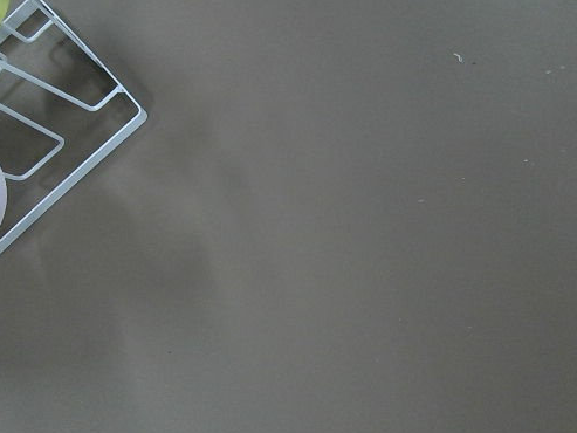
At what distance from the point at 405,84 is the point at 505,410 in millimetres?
224

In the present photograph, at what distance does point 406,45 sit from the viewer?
0.389 meters

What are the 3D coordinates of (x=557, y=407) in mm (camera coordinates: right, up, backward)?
(169, -120, -355)

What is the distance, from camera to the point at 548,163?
37.4 cm

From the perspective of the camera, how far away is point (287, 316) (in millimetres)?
372

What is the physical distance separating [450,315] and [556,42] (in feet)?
0.664

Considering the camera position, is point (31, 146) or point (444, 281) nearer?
point (444, 281)

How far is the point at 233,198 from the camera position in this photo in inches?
15.13

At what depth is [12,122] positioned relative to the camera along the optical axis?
1.312 feet

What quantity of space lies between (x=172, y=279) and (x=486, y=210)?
8.62 inches

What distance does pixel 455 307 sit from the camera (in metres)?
0.366

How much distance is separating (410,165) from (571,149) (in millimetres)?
106

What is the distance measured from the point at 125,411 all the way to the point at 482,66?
1.126 ft

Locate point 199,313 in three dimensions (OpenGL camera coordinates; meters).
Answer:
(-0.062, -0.067, -0.376)

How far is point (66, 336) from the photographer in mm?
380

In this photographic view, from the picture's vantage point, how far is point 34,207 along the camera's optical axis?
0.392 metres

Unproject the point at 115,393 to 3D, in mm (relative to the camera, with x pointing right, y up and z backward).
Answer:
(-119, -122, -373)

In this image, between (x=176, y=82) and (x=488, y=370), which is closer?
(x=488, y=370)

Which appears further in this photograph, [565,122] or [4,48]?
[4,48]

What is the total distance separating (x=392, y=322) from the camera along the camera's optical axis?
0.367 m

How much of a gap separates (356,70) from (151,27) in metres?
0.158
